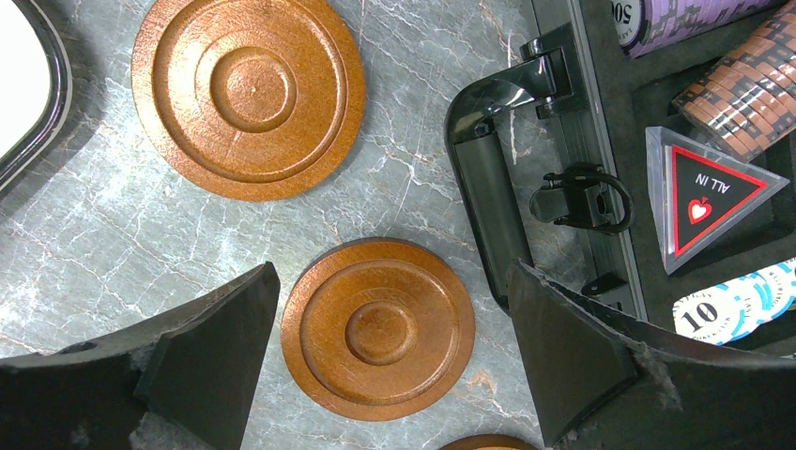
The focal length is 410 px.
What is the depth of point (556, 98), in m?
0.176
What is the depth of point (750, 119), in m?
0.155
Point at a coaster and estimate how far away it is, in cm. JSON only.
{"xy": [379, 321], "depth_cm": 23.1}
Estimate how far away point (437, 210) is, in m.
0.227
